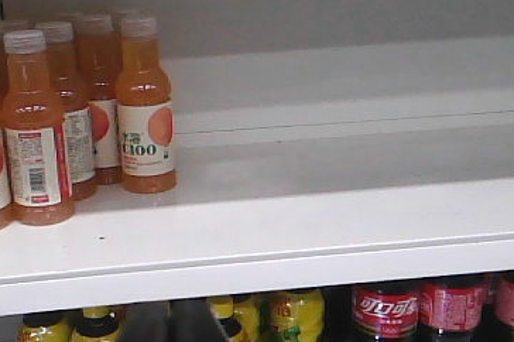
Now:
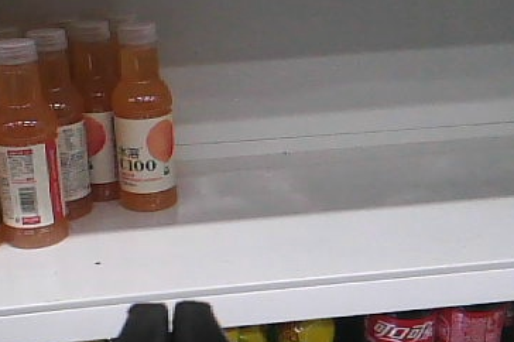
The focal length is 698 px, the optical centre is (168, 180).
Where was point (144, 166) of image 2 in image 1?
[145, 150]
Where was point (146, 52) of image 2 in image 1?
[146, 44]
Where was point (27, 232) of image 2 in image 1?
[36, 210]
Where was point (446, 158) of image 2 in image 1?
[431, 146]
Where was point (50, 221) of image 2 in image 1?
[57, 200]
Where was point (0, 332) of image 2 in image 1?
[13, 298]
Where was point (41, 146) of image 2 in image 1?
[50, 130]
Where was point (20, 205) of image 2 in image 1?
[30, 185]
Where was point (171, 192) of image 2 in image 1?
[171, 176]
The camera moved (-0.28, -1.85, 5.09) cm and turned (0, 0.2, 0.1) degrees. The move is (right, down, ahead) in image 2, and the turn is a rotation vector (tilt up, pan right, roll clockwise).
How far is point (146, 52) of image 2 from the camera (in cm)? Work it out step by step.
Match in image 1: (146, 44)
Lens distortion: small
With the camera's turn undone = (146, 44) rotated by (0, -0.2, -0.1) degrees = (143, 44)
Parallax in y = 44 − 52 = -8 px, too small to triangulate
Depth by eye ≈ 71.7 cm
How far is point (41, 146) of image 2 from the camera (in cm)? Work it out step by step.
Match in image 1: (50, 130)
Lens distortion: small
With the camera's turn undone = (50, 130) rotated by (0, -0.2, -0.1) degrees = (47, 130)
Parallax in y = 130 − 146 = -16 px
Pixels from centre = 130 − 180 = -50 px
Depth = (focal length × move down − pixels from centre × move ahead) / parallax = (698 × (-1.85) − (-50) × 5.09) / (-16) = (-1291.3 − (-254.5)) / (-16) = -1036.8 / (-16) = 64.8 cm
